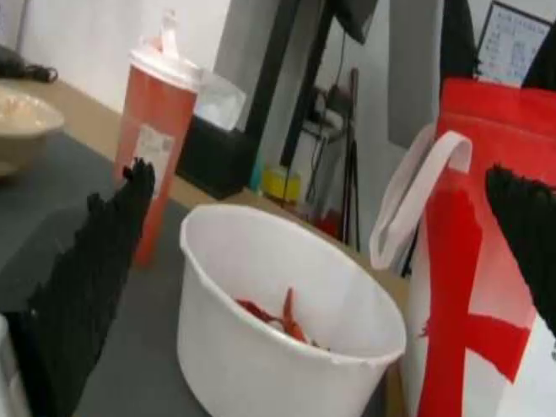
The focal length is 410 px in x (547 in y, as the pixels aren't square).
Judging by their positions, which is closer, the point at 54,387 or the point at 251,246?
the point at 54,387

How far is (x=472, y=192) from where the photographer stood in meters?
0.34

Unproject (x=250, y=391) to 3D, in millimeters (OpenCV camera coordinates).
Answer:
(-22, 108, 332)

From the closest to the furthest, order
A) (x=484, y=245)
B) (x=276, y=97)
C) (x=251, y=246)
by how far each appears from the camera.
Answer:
1. (x=484, y=245)
2. (x=251, y=246)
3. (x=276, y=97)

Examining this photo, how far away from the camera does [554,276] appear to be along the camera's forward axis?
0.10m

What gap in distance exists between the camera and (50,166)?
0.62 metres

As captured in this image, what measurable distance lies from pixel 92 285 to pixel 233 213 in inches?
15.40

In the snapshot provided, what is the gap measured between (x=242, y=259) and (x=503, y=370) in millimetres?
293

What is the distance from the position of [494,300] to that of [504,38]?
2.63m

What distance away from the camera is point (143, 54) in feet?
1.49

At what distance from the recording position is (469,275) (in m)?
0.33

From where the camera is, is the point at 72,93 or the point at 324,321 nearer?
the point at 324,321

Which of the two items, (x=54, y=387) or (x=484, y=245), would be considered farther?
(x=484, y=245)

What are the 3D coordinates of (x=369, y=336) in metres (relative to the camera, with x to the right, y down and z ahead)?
(0.101, 0.104, 0.452)

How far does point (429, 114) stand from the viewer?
5.775 ft

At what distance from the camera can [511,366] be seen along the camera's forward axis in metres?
0.29

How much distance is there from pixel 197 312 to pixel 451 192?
0.24 meters

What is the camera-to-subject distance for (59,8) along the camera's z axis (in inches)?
41.27

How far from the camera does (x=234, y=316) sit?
12.57 inches

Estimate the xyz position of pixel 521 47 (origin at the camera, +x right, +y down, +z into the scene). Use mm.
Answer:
(1512, -747, 2440)

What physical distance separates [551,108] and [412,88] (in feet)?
5.51

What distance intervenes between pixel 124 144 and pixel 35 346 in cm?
42.2

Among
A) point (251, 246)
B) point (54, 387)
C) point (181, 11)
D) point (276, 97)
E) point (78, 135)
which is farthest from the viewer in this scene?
point (276, 97)
